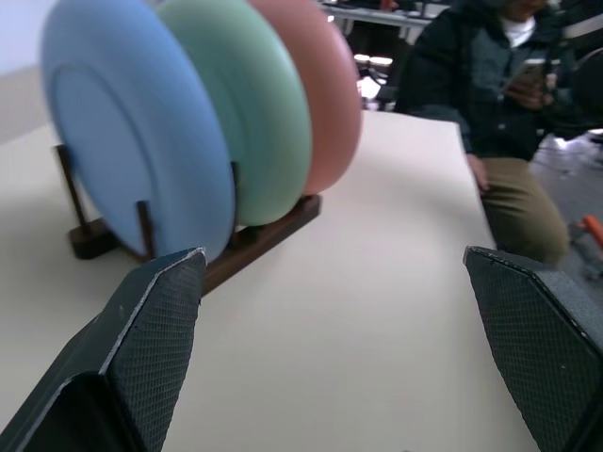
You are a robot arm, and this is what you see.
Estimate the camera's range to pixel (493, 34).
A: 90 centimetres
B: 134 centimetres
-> A: 90 centimetres
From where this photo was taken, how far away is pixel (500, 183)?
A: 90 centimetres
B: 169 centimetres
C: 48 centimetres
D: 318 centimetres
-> A: 90 centimetres
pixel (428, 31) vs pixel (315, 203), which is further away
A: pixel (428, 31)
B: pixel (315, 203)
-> A: pixel (428, 31)
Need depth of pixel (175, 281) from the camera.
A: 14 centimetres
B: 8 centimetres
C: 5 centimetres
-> B: 8 centimetres
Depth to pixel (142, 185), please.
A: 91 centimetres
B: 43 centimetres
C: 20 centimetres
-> C: 20 centimetres
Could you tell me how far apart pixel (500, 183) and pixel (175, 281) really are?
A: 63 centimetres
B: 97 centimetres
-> B: 97 centimetres
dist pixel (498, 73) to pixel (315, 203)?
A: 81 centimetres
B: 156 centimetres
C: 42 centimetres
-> A: 81 centimetres
